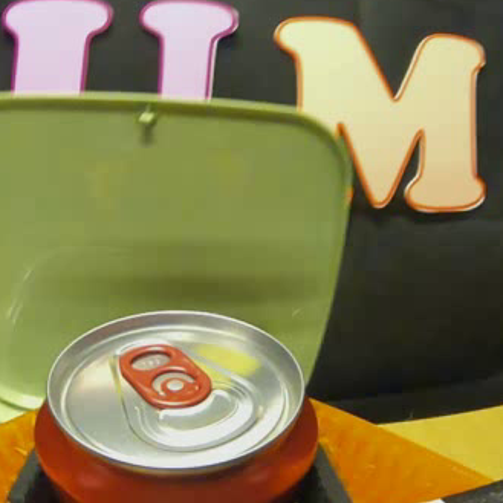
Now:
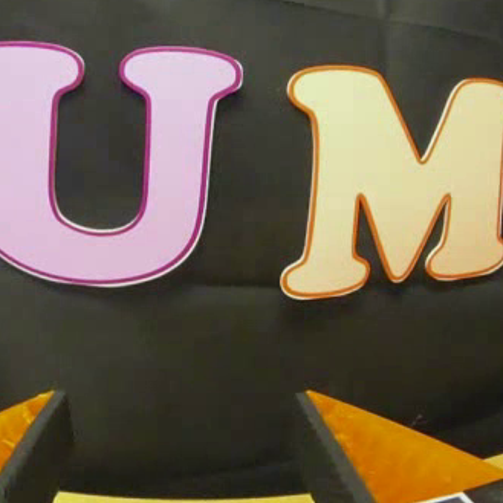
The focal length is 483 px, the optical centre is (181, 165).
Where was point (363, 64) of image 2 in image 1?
[339, 18]
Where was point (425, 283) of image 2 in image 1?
[406, 214]
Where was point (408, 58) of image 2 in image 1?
[381, 16]
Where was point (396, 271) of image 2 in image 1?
[377, 197]
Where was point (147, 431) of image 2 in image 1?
hidden
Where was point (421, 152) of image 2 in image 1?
[394, 91]
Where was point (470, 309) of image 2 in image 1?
[454, 247]
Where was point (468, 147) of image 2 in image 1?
[438, 91]
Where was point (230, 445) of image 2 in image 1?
hidden
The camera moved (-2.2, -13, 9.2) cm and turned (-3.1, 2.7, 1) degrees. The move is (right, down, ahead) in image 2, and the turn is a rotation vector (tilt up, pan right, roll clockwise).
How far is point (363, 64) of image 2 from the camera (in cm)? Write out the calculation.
In image 1: (339, 18)
Lens distortion: too large to triangulate
Depth ~ 50.2 cm
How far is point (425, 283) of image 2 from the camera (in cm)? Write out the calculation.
In image 1: (406, 214)
Lens distortion: too large to triangulate
Depth ~ 52.7 cm
